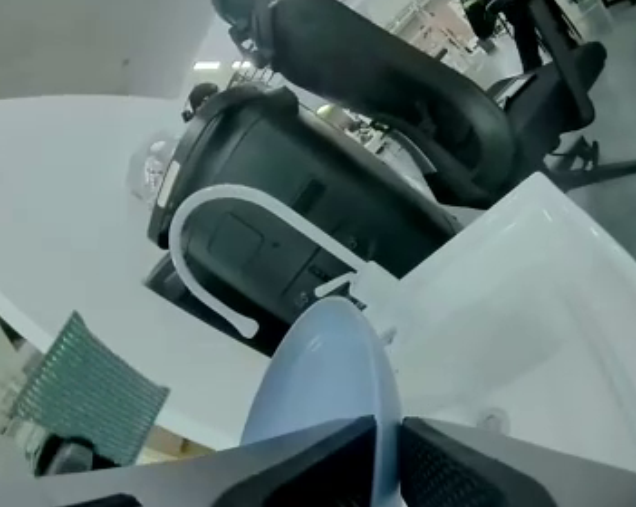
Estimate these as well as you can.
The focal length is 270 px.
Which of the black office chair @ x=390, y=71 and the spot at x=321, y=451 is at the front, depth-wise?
spot at x=321, y=451
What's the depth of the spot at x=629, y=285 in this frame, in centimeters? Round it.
13
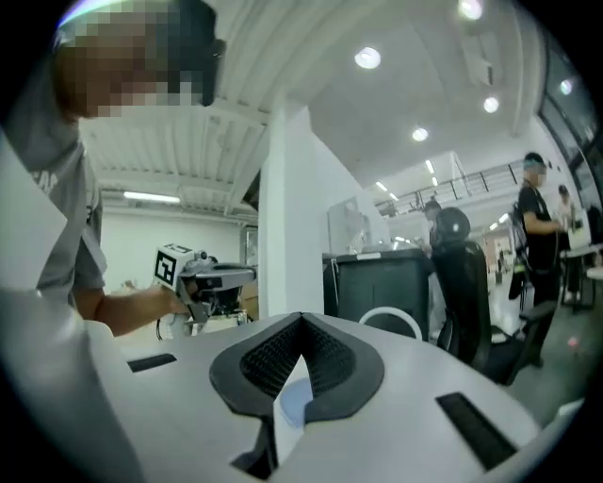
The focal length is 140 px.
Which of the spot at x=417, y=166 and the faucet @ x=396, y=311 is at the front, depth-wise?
faucet @ x=396, y=311
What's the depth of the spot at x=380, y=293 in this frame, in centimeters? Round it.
68
